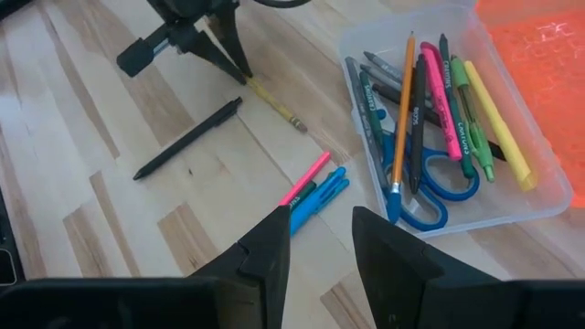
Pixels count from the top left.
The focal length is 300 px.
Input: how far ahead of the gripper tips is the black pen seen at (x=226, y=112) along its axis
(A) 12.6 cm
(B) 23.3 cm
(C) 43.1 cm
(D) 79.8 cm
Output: (B) 23.3 cm
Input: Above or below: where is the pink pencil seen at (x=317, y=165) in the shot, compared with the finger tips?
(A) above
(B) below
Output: (A) above
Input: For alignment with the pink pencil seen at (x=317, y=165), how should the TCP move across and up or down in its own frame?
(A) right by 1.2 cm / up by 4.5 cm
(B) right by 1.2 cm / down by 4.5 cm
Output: (B) right by 1.2 cm / down by 4.5 cm
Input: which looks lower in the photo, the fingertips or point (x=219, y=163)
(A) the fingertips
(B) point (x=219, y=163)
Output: (A) the fingertips
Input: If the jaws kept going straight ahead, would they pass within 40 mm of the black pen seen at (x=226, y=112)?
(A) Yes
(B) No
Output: (B) No
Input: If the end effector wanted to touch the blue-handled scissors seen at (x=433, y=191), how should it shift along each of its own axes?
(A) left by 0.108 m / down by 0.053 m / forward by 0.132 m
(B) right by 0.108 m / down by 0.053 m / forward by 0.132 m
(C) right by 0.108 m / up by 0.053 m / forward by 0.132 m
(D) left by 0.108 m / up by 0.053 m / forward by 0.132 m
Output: (B) right by 0.108 m / down by 0.053 m / forward by 0.132 m
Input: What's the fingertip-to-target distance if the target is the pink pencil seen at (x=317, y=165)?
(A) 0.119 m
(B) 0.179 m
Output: (B) 0.179 m
